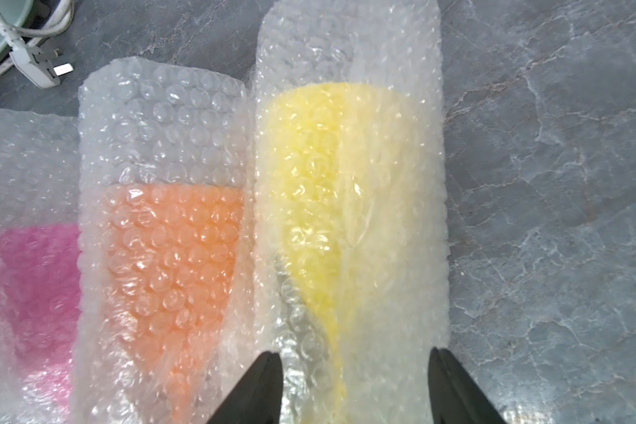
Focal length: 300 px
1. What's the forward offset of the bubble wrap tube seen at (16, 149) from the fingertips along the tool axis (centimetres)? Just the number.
10.7
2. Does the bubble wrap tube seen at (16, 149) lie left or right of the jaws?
left
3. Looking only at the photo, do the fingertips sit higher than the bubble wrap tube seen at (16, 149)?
no
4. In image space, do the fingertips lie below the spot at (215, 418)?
no
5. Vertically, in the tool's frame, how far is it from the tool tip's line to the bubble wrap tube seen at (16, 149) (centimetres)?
up by 3.3
